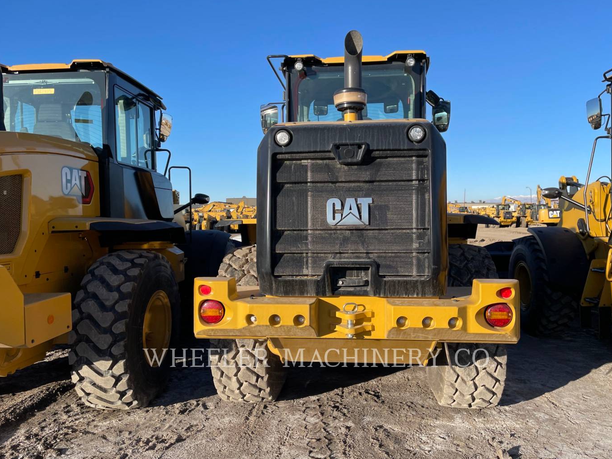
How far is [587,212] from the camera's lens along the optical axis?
5.41 m

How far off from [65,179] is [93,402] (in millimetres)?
1679

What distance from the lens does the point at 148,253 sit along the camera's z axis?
13.2ft

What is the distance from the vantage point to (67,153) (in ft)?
12.5

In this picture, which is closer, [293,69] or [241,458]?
[241,458]

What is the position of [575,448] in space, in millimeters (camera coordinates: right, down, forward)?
(1700, 1383, 3055)

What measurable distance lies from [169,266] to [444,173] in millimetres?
2533

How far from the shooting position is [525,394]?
3.94m

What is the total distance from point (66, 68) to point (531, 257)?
17.7 ft

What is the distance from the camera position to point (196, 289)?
314 centimetres

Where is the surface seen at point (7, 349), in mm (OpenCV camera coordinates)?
(-1928, 776, 3144)

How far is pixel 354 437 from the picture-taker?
3202 millimetres

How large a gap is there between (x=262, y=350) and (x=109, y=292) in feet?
3.87

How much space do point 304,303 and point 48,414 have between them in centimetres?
221

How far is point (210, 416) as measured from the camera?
11.7ft

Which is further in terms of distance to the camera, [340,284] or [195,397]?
[195,397]

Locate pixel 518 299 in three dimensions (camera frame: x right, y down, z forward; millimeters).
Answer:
(1300, 431, 2977)

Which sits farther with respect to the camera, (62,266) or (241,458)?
(62,266)

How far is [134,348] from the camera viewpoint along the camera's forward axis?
3.61m

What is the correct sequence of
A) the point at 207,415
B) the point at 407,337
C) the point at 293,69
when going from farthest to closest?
the point at 293,69, the point at 207,415, the point at 407,337

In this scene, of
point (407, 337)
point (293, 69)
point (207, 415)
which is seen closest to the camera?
point (407, 337)

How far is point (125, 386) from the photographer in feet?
11.4

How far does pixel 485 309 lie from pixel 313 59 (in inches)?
123
